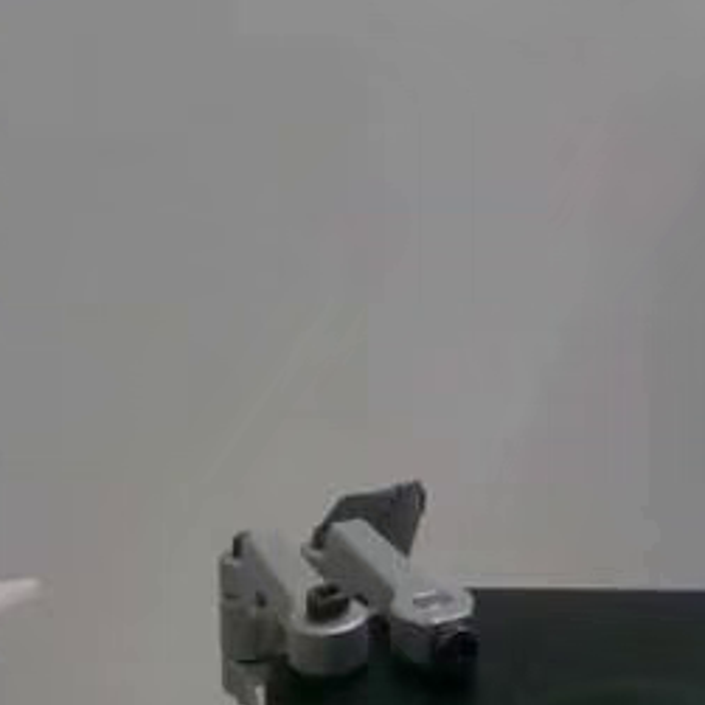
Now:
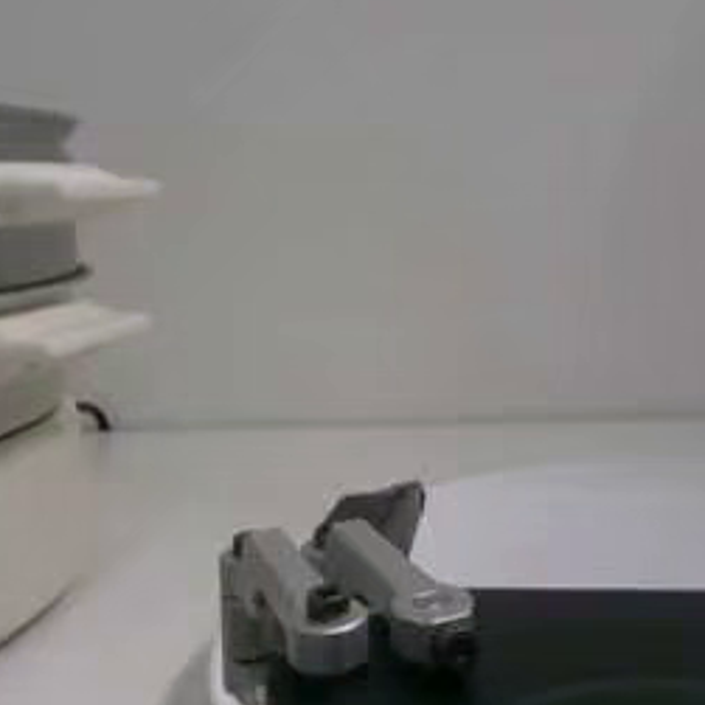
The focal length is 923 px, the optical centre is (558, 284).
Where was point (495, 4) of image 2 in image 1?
[389, 302]
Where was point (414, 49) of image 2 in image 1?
[314, 356]
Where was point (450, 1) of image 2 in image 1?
[345, 305]
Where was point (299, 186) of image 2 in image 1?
[210, 509]
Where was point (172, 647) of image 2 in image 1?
out of view
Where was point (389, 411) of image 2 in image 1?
out of view
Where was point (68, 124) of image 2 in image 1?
out of view
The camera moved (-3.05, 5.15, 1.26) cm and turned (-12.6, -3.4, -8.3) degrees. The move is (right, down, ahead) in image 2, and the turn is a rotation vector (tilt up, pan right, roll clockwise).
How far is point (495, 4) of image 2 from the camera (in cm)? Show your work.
Match in image 1: (389, 302)
Lens distortion: small
With the camera's turn undone = (389, 302) rotated by (12.6, 3.4, 8.3) degrees = (456, 77)
Disparity in y = 77 - 4 = 73 px
Pixels from centre = 77 - 284 = -207 px
Depth = (focal length * move down - pixels from centre * move ahead) / disparity = (923 * 5.15 - (-207) * 1.26) / 73 = (4753.45 - (-260.82)) / 73 = 5014.27 / 73 = 68.7 cm
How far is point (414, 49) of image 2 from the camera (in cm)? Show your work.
Match in image 1: (314, 356)
Lens distortion: small
With the camera's turn undone = (314, 356) rotated by (12.6, 3.4, 8.3) degrees = (376, 121)
Disparity in y = 121 - 49 = 72 px
Pixels from centre = 121 - 284 = -163 px
Depth = (focal length * move down - pixels from centre * move ahead) / disparity = (923 * 5.15 - (-163) * 1.26) / 72 = (4753.45 - (-205.38)) / 72 = 4958.83 / 72 = 68.9 cm
